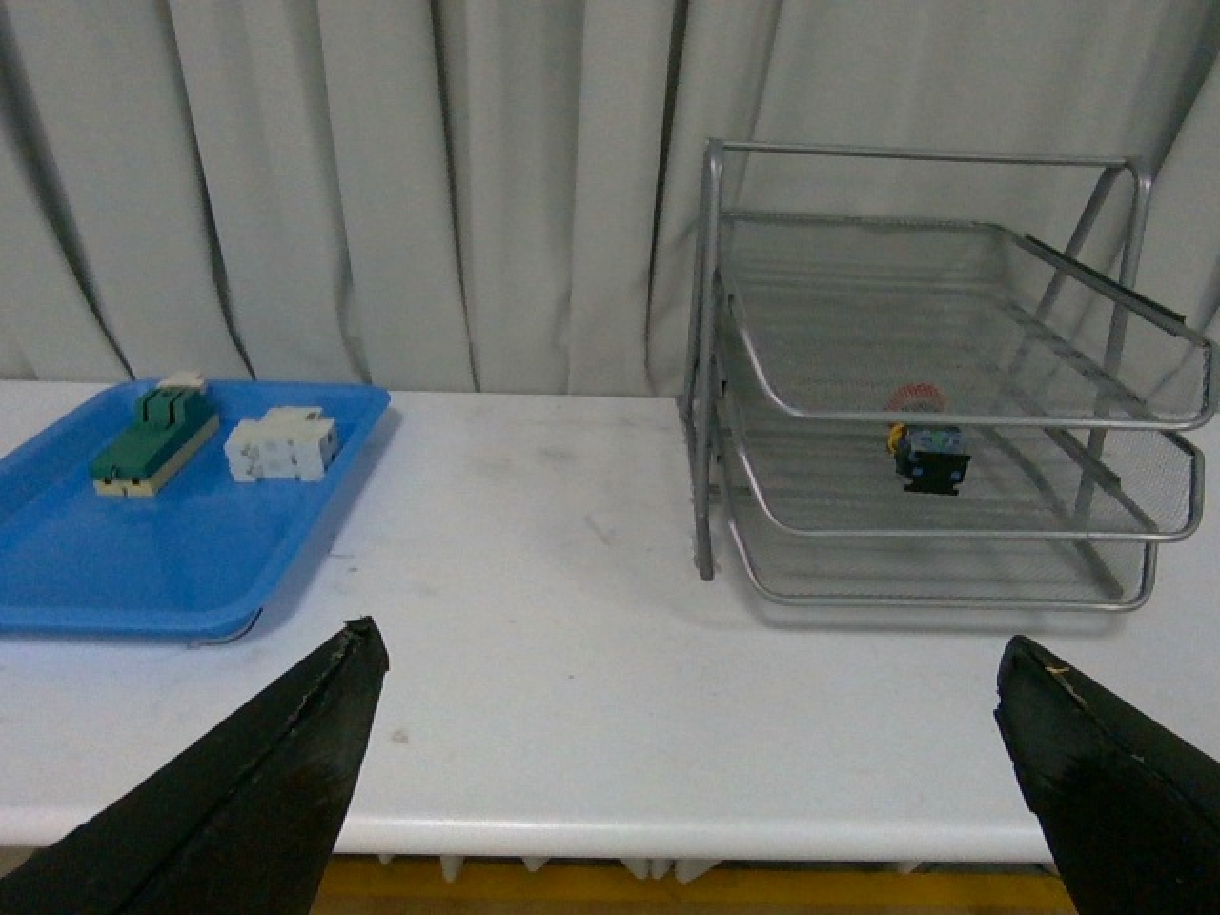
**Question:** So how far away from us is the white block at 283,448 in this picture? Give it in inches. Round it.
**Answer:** 23

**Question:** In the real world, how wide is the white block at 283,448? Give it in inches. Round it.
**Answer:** 3

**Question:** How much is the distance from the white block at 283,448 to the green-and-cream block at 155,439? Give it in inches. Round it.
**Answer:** 4

